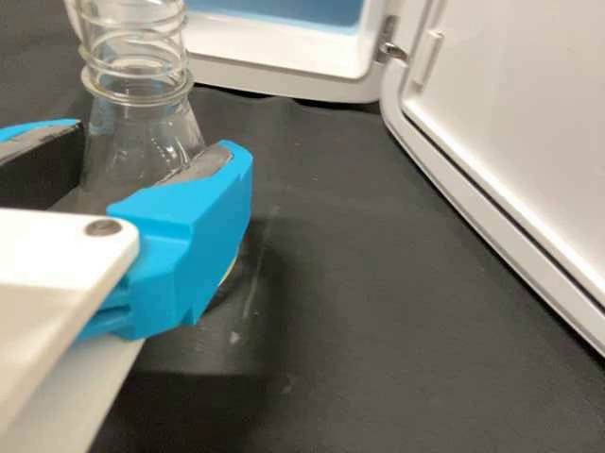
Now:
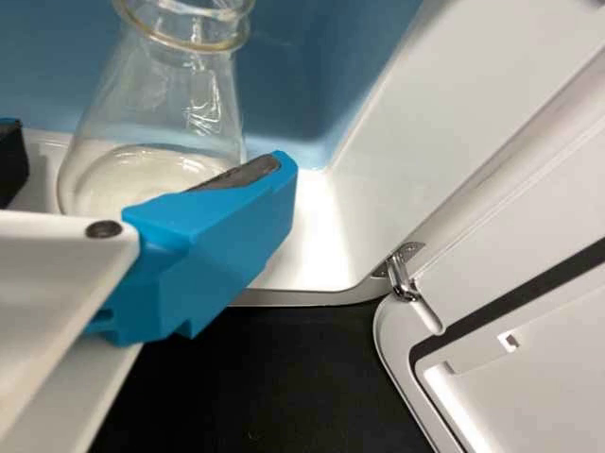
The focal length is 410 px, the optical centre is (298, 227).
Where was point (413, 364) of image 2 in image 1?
[399, 104]
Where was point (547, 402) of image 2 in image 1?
[464, 57]
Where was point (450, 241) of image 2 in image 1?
out of view
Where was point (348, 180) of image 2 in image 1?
[365, 22]
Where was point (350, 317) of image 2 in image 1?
[368, 112]
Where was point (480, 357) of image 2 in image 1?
[429, 60]
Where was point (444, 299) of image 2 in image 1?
[407, 34]
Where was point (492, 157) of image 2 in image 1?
out of view
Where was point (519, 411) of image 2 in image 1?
[454, 81]
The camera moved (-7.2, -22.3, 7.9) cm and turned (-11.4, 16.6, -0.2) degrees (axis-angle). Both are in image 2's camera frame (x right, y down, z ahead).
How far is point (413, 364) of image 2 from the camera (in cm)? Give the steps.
Same point in image 1: (399, 104)
Lens distortion: small
With the camera's turn undone = (399, 104) rotated by (11.4, -16.6, 0.2) degrees = (282, 13)
Disparity in y = 13 - 364 = -351 px
Pixels from centre = 13 - 227 = -214 px
Depth = (focal length * move down - pixels from centre * move ahead) / disparity = (410 * (-22.3) - (-214) * 7.9) / (-351) = (-9143 - (-1690.6)) / (-351) = -7452.4 / (-351) = 21.2 cm
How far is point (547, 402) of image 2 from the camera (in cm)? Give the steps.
Same point in image 1: (464, 57)
Lens distortion: small
With the camera's turn undone = (464, 57) rotated by (11.4, -16.6, 0.2) degrees = (348, -31)
Disparity in y = -31 - 402 = -433 px
Pixels from centre = -31 - 227 = -258 px
Depth = (focal length * move down - pixels from centre * move ahead) / disparity = (410 * (-22.3) - (-258) * 7.9) / (-433) = (-9143 - (-2038.2)) / (-433) = -7104.8 / (-433) = 16.4 cm
